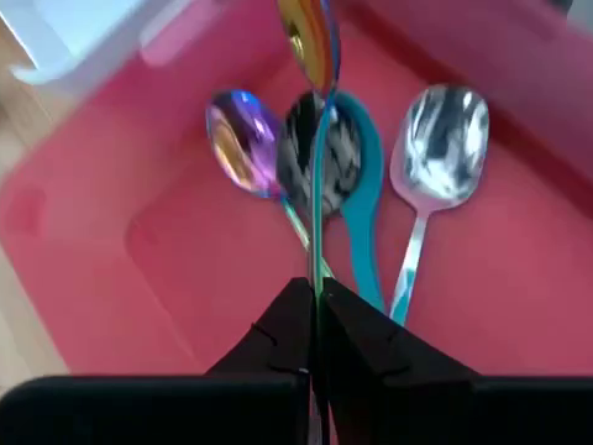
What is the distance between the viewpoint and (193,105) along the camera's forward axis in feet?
0.606

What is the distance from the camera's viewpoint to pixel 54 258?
0.526ft

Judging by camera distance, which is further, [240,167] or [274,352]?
[240,167]

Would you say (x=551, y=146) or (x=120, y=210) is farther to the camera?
(x=120, y=210)

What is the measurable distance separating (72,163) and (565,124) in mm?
187

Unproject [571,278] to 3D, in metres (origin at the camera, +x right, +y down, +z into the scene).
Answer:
(0.106, 0.022, 0.159)

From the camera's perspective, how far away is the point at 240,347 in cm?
6.6

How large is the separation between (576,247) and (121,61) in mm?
188

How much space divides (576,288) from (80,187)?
0.207 m

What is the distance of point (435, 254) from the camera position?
170mm

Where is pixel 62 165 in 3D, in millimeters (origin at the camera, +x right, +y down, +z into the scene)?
(-96, -24, 157)

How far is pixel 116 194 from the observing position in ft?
0.623

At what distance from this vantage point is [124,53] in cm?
14.3

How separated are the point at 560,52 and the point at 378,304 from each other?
0.340 feet

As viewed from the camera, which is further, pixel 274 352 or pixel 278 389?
pixel 274 352

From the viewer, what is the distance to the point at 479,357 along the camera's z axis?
0.159 meters

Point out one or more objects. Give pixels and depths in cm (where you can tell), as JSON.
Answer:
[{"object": "thin metal spoon", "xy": [310, 137]}, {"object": "purple-sheen spoon", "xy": [242, 142], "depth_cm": 18.4}, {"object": "teal spoon", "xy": [351, 186], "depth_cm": 17.3}, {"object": "silver spoon", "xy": [442, 142], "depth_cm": 16.2}]

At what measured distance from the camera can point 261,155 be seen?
0.601ft
